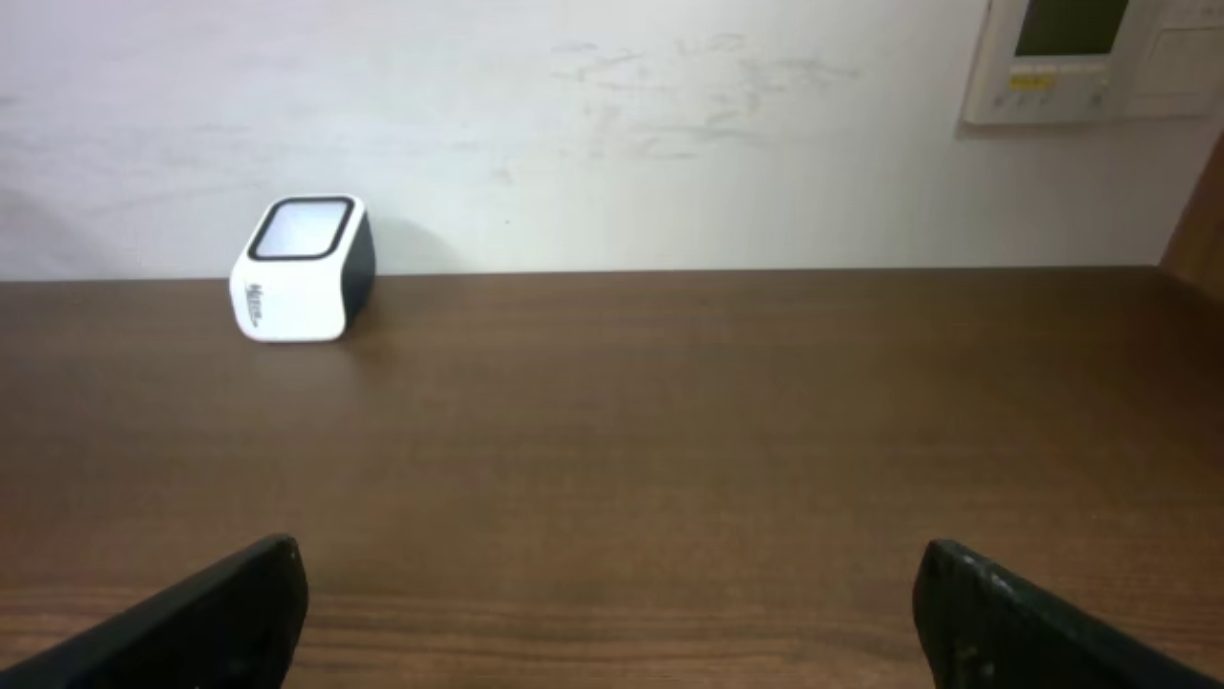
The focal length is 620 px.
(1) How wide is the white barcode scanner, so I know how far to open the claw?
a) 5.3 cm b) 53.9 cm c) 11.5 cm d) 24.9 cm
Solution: c
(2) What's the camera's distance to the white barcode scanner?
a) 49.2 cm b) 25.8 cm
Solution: a
